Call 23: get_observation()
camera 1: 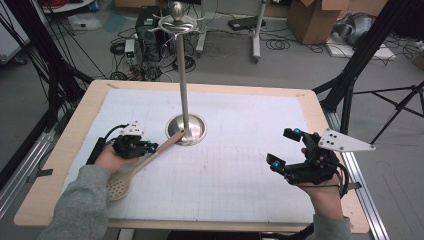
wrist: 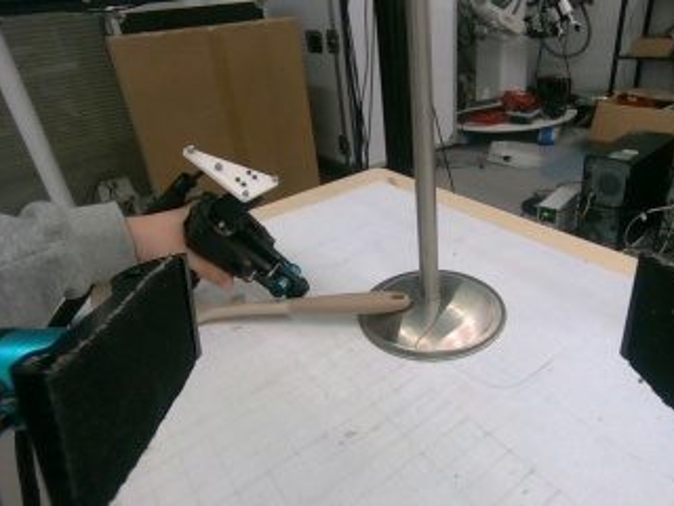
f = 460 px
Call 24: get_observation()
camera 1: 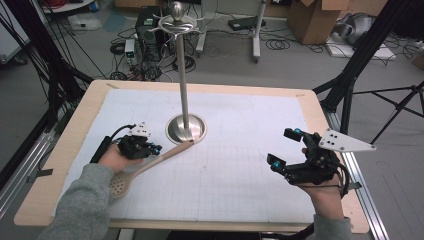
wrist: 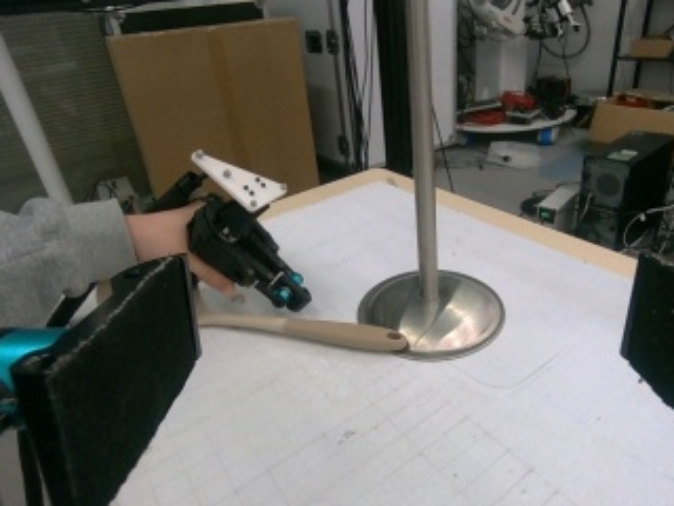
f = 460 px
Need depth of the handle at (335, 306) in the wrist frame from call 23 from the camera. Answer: About 45.3 cm.
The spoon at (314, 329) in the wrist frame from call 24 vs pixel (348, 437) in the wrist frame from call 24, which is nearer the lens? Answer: Pixel (348, 437) in the wrist frame from call 24.
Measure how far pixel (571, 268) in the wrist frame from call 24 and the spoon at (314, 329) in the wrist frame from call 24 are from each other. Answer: About 29.4 cm.
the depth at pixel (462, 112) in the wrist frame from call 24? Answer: About 303.9 cm.
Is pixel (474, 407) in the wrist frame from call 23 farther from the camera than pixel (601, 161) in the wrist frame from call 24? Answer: No.
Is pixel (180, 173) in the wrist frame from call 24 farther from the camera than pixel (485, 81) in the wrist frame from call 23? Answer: No.
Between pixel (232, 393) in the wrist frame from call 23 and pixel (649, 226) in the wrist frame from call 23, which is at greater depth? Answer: Pixel (649, 226) in the wrist frame from call 23.
